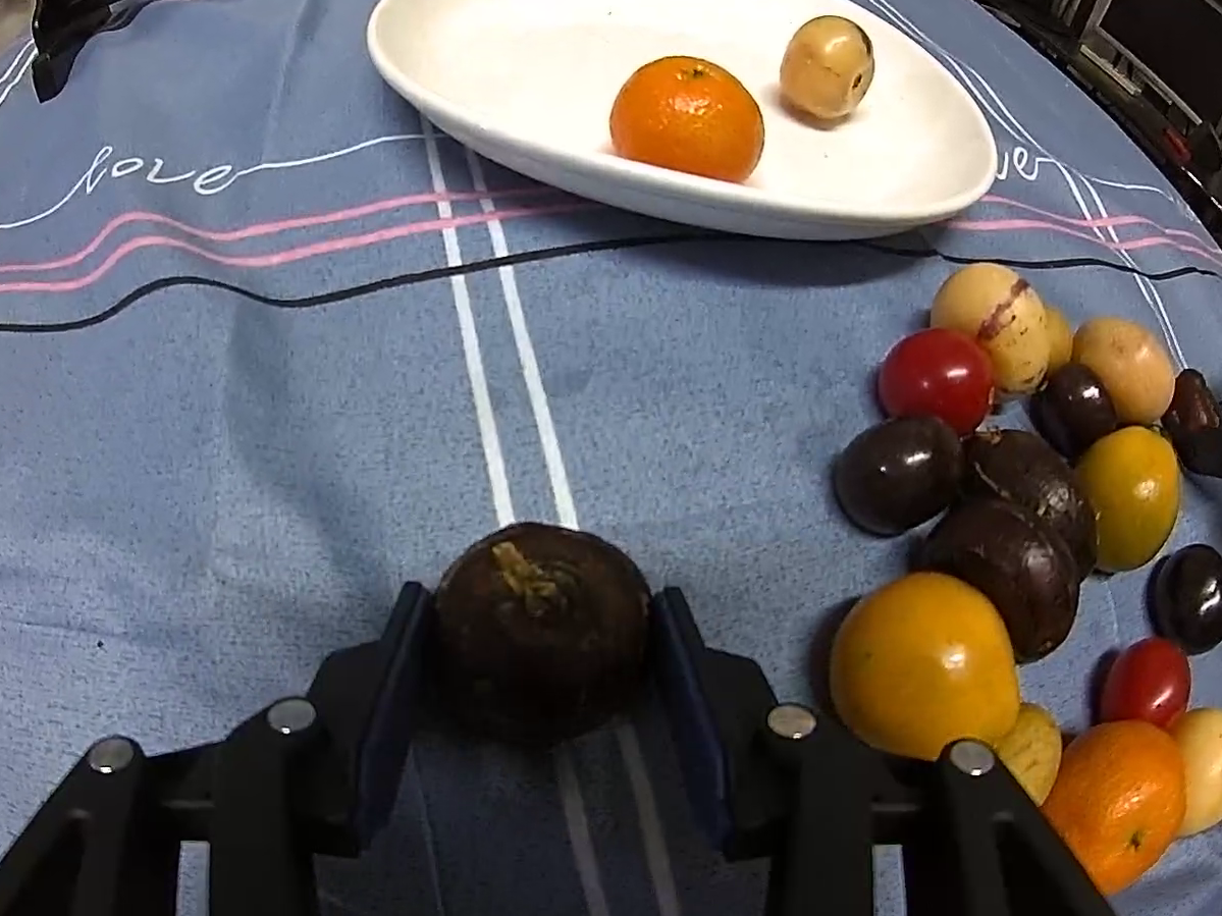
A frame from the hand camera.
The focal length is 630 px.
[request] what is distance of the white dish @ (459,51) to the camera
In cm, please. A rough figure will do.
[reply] 22 cm.
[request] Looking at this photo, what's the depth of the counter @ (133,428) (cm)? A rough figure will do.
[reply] 14 cm.
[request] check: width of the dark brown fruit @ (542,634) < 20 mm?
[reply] No.
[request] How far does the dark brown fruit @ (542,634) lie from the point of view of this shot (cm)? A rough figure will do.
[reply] 10 cm.
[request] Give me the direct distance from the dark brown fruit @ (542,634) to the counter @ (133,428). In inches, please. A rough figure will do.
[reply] 5 in.
